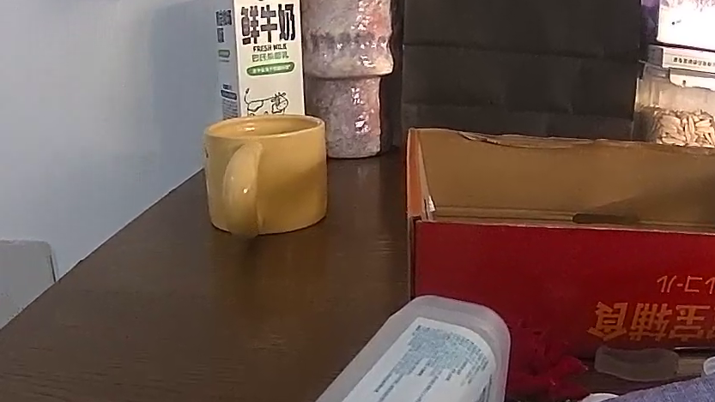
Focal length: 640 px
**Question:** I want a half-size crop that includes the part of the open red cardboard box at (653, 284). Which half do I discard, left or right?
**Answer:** left

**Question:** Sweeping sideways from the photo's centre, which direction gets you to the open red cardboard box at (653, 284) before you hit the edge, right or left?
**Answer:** right

